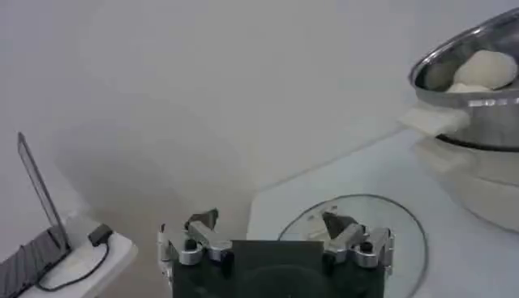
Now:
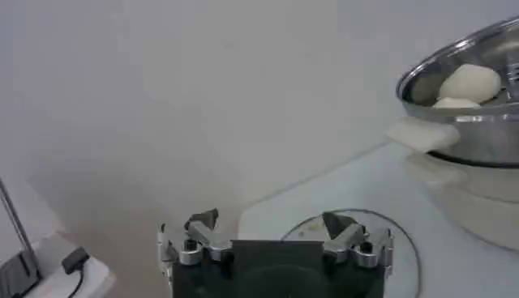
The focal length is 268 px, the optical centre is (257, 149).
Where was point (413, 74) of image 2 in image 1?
[427, 60]
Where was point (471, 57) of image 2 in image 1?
[487, 43]
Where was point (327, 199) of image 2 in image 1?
[337, 184]
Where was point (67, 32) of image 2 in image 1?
[88, 19]
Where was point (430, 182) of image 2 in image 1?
[439, 166]
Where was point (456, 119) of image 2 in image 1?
[469, 104]
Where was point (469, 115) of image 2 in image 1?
[482, 99]
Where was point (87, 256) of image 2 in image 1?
[111, 231]
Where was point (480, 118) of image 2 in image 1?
[492, 102]
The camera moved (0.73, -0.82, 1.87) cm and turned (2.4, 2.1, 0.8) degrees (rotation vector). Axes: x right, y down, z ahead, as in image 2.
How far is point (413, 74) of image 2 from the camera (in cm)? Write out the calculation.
Same point in image 1: (427, 60)
Lens distortion: small
With the camera's turn undone = (427, 60) rotated by (-2.4, -2.1, -0.8) degrees = (410, 72)
Disparity in x = 410 - 413 = -3 px, too small to triangulate
Depth ≈ 42.7 cm
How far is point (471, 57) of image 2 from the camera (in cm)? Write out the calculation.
Same point in image 1: (487, 43)
Lens distortion: small
With the camera's turn undone = (487, 43) rotated by (-2.4, -2.1, -0.8) degrees = (466, 56)
Disparity in x = 466 - 471 = -5 px, too small to triangulate
Depth ≈ 42.2 cm
